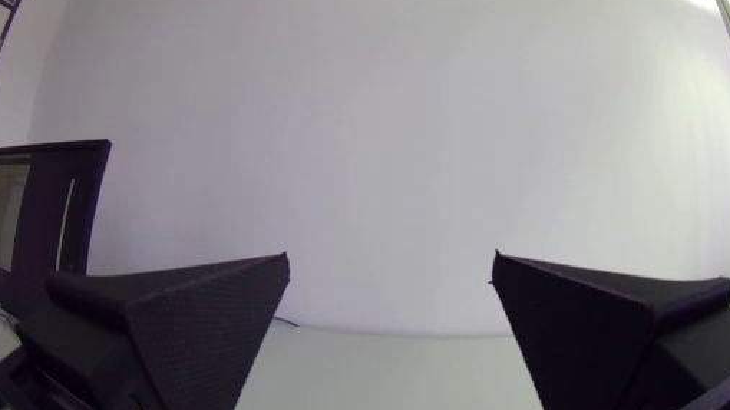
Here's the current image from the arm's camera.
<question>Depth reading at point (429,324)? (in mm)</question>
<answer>795mm</answer>
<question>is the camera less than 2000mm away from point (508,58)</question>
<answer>yes</answer>
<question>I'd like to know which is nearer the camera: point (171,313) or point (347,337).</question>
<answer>point (171,313)</answer>
